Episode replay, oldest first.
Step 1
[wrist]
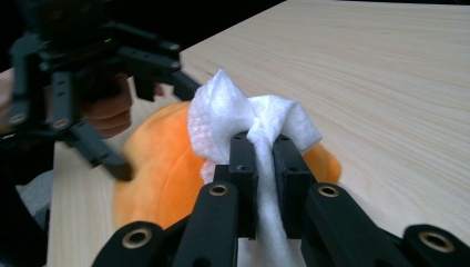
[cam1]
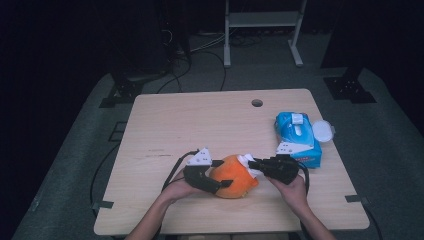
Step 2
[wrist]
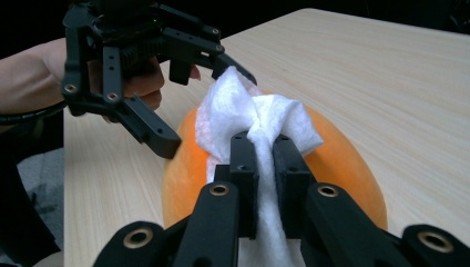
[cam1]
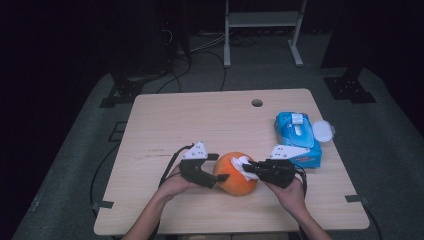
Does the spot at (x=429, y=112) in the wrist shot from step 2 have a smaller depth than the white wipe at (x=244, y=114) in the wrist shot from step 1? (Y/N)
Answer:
N
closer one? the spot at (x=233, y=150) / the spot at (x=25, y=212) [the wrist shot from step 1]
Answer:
the spot at (x=233, y=150)
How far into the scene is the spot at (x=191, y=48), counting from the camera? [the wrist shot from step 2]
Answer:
191 mm
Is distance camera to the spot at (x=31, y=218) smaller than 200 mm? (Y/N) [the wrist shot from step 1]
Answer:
N
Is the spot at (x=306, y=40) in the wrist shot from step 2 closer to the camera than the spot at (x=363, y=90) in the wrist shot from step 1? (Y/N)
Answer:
N
